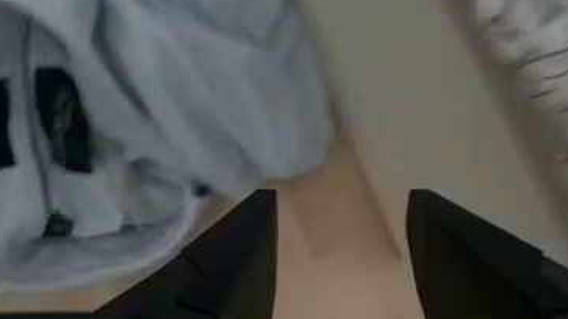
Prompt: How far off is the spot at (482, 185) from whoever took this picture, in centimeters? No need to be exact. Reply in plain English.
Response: The spot at (482, 185) has a depth from the camera of 24 cm.

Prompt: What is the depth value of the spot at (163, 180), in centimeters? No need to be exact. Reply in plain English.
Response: The camera sees the spot at (163, 180) at a depth of 28 cm.

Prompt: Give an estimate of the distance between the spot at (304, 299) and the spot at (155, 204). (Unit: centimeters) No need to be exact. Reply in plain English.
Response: Measured in 3D, the distance from the spot at (304, 299) to the spot at (155, 204) is 14 cm.

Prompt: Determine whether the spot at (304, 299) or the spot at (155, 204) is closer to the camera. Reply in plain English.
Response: Between the spot at (304, 299) and the spot at (155, 204), the one closer to the camera is the spot at (155, 204).

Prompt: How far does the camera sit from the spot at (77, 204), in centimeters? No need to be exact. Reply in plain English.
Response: From the viewpoint of this photo, the spot at (77, 204) is 28 cm away.

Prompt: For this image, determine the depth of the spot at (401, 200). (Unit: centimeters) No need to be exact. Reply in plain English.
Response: The camera sees the spot at (401, 200) at a depth of 34 cm.

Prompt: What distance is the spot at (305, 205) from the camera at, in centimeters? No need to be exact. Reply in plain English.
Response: The photo places the spot at (305, 205) at a depth of 37 cm.

